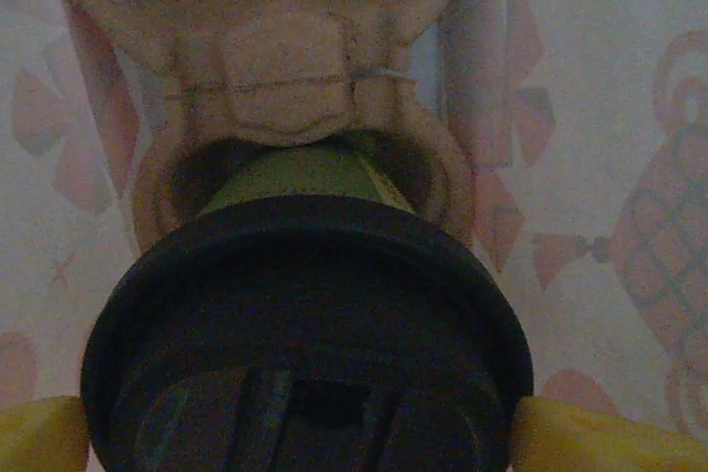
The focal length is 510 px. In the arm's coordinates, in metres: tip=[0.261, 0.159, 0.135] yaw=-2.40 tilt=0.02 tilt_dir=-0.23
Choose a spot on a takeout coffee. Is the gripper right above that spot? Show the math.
Takeout coffee: at (306, 377)
Going straight down, the gripper lands at: (300, 421)
Error right in the picture: about 0.001 m
Error up in the picture: about 0.018 m
Picture right, in the arm's axes = (cos(yaw), sin(yaw)) = (cos(-2.40), sin(-2.40)) = (-0.737, -0.675)
Picture up, in the arm's axes = (-sin(yaw), cos(yaw)) = (0.675, -0.737)
Move = error right * picture right + error up * picture up = 0.001 * (-0.737, -0.675) + 0.018 * (0.675, -0.737) = (0.011, -0.014) m
Goal = tip + move = (0.261, 0.159) + (0.011, -0.014) = (0.272, 0.145) m
Length of the move = sqrt(0.011^2 + (-0.014)^2) = 0.018 m
Lined up (within 0.02 m)? 0.018 < 0.02, so yes
